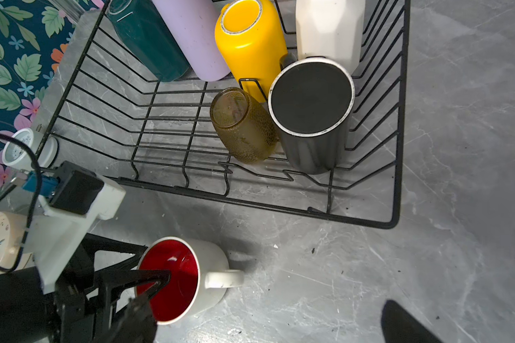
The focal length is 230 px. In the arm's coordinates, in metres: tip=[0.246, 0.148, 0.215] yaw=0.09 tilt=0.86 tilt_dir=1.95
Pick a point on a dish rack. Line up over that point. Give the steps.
Dish rack: at (149, 132)
Going straight down, the gripper lands at: (316, 283)
Offset right in the image ≈ -0.282 m
Offset up in the image ≈ 0.240 m
Image right, in the arm's axes = (cos(yaw), sin(yaw)) = (cos(0.09), sin(0.09)) = (0.996, 0.090)
Image up, in the arm's axes = (-sin(yaw), cos(yaw)) = (-0.090, 0.996)
Move = offset right * image right + offset up * image up = -0.282 * (0.996, 0.090) + 0.240 * (-0.090, 0.996) = (-0.302, 0.214) m
New position = tip + move = (0.246, 0.148) + (-0.302, 0.214) = (-0.056, 0.362) m
Distance to move = sqrt((-0.302)^2 + 0.214^2) = 0.370 m
Lined up already (within 0.02 m)? 0.370 >= 0.02, so no
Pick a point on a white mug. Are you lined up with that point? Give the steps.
White mug: at (206, 287)
Going straight down, the gripper lands at: (316, 283)
Offset right in the image ≈ -0.109 m
Offset up in the image ≈ -0.001 m
Image right, in the arm's axes = (cos(yaw), sin(yaw)) = (cos(0.09), sin(0.09)) = (0.996, 0.090)
Image up, in the arm's axes = (-sin(yaw), cos(yaw)) = (-0.090, 0.996)
Move = offset right * image right + offset up * image up = -0.109 * (0.996, 0.090) + (-0.001) * (-0.090, 0.996) = (-0.108, -0.011) m
New position = tip + move = (0.246, 0.148) + (-0.108, -0.011) = (0.138, 0.137) m
Distance to move = sqrt((-0.108)^2 + (-0.011)^2) = 0.109 m
Lined up (within 0.02 m)? 0.109 >= 0.02, so no
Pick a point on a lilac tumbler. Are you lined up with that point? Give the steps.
Lilac tumbler: at (183, 3)
Going straight down, the gripper lands at: (316, 283)
Offset right in the image ≈ -0.120 m
Offset up in the image ≈ 0.304 m
Image right, in the arm's axes = (cos(yaw), sin(yaw)) = (cos(0.09), sin(0.09)) = (0.996, 0.090)
Image up, in the arm's axes = (-sin(yaw), cos(yaw)) = (-0.090, 0.996)
Move = offset right * image right + offset up * image up = -0.120 * (0.996, 0.090) + 0.304 * (-0.090, 0.996) = (-0.147, 0.292) m
New position = tip + move = (0.246, 0.148) + (-0.147, 0.292) = (0.099, 0.440) m
Distance to move = sqrt((-0.147)^2 + 0.292^2) = 0.327 m
Lined up (within 0.02 m)? 0.327 >= 0.02, so no
